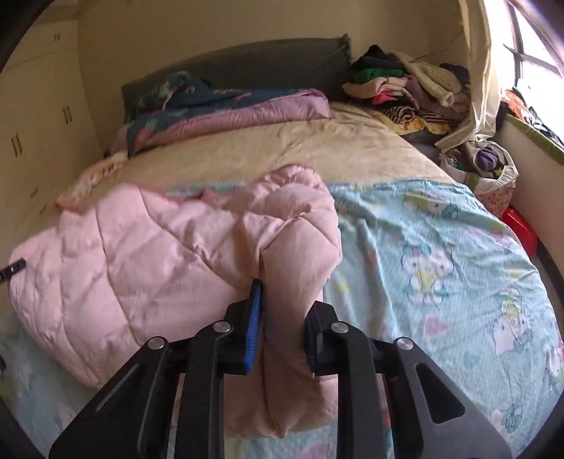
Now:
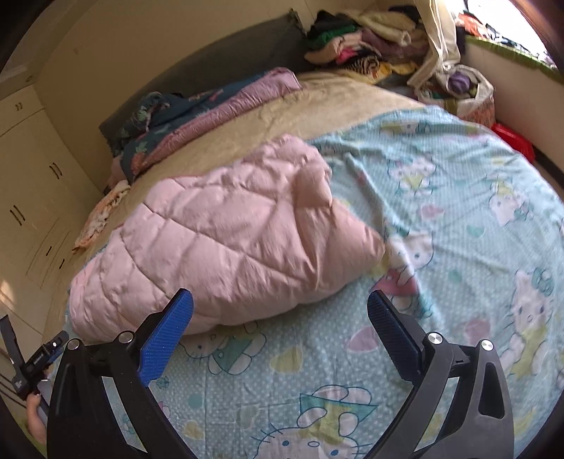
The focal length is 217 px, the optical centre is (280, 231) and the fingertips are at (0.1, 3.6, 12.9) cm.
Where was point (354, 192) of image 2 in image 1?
[357, 274]
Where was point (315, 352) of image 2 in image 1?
[261, 451]
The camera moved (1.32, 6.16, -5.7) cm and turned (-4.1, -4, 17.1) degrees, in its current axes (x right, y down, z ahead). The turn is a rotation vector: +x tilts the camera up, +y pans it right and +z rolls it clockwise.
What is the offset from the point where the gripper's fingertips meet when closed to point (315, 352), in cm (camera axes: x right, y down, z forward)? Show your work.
Same point in image 1: (261, 451)
Lens distortion: too large to triangulate
Depth by eye ≈ 18.1 cm
Right of the camera ≈ 3.3 cm
Down from the camera ≈ 11.4 cm
From the fingertips = (right, down, depth) − fingertips = (3.3, 11.4, 18.1) − (0.1, 3.6, 12.9) = (3.2, 7.8, 5.2) cm
Between the fingers? no
